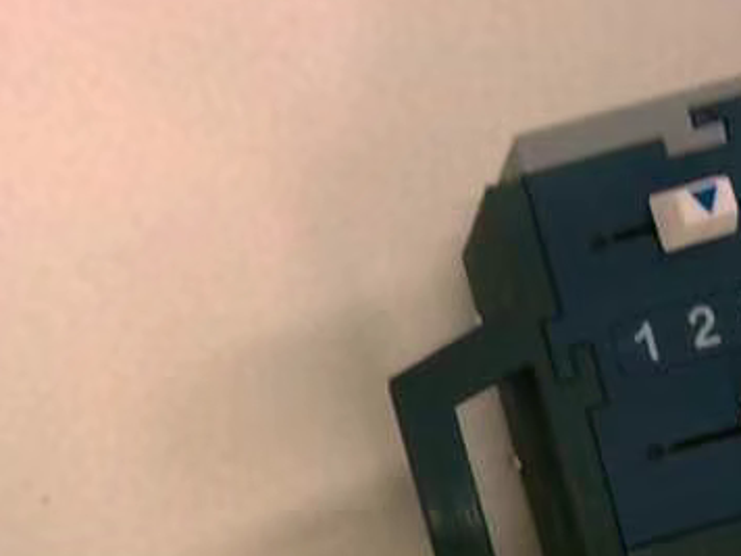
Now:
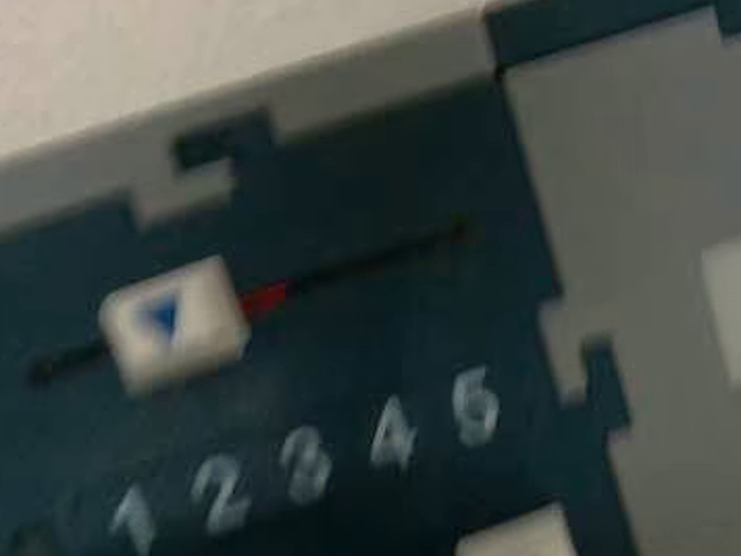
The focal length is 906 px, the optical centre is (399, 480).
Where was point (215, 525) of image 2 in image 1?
[700, 349]
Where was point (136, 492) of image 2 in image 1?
[647, 325]
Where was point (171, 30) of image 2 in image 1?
[581, 82]
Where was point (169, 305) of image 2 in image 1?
[707, 192]
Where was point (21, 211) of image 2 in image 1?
[597, 146]
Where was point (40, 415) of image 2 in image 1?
[596, 270]
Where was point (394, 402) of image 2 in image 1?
out of view
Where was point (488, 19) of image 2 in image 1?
out of view
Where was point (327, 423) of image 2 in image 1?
out of view
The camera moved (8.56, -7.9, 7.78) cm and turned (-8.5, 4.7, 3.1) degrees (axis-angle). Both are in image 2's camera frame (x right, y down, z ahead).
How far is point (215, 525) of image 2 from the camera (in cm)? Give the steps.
In image 1: (700, 349)
Lens distortion: small
Without the rotation = (700, 349) rotated by (8.5, -4.7, -3.1) degrees = (617, 198)
Parallax in x = 617 - 215 = 402 px
Pixels from centre = 617 - 399 = 218 px
Depth = (focal length × move right - pixels from centre × move ahead) / parallax = (906 × 8.56 - 218 × 7.78) / 402 = (7755.36 - 1696.04) / 402 = 6059.32 / 402 = 15.1 cm
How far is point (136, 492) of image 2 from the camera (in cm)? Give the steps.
In image 1: (647, 325)
Lens distortion: small
Without the rotation = (647, 325) rotated by (8.5, -4.7, -3.1) degrees = (564, 175)
Parallax in x = 564 - 136 = 428 px
Pixels from centre = 564 - 399 = 165 px
Depth = (focal length × move right - pixels from centre × move ahead) / parallax = (906 × 8.56 - 165 × 7.78) / 428 = (7755.36 - 1283.7) / 428 = 6471.66 / 428 = 15.1 cm
